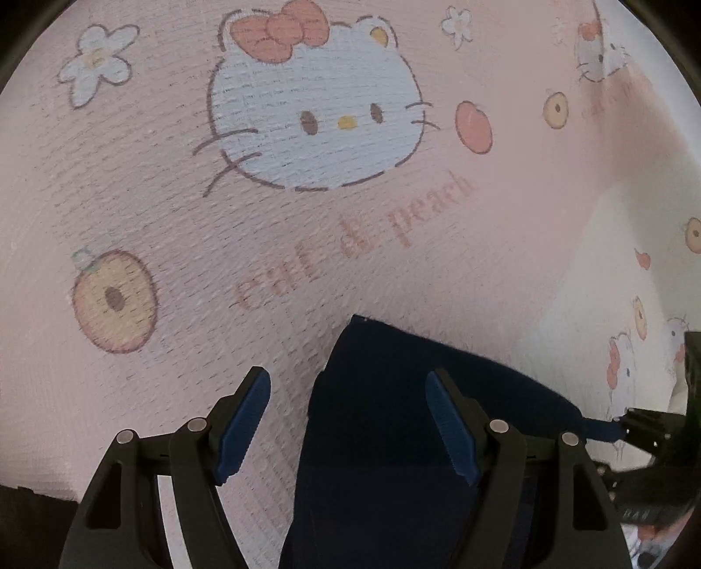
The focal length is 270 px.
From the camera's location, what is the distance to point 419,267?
0.597ft

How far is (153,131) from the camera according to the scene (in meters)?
0.101

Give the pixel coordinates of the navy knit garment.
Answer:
(394,429)

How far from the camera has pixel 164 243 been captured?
0.126 meters

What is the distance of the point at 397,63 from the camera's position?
156mm

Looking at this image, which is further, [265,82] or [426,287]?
[426,287]

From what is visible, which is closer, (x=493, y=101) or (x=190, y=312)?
(x=190, y=312)

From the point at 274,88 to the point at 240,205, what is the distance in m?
0.079

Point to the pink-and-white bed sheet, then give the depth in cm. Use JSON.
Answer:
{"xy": [175, 197], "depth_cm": 12.2}

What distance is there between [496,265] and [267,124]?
0.649 feet

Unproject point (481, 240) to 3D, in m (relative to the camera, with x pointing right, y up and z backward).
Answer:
(0.110, 0.042, -0.199)

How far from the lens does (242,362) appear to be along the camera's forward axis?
142mm

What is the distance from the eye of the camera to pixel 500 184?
0.220 m

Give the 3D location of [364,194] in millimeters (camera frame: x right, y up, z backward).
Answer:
(11, 67, -174)

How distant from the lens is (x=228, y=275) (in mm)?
143

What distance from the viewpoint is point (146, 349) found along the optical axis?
0.413ft

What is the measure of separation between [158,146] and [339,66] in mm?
129

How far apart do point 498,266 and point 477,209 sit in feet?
0.172
